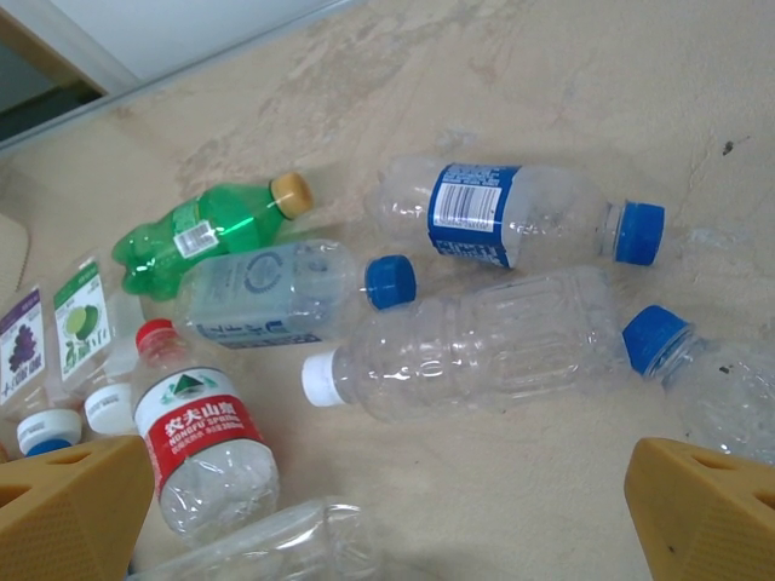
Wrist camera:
To bring the tool in line with the blue-labelled bottle at pixel (x=521, y=218), nudge it right.
The forward distance from the fingertips along the approach axis to the blue-labelled bottle at pixel (x=521, y=218) is 160 millimetres.
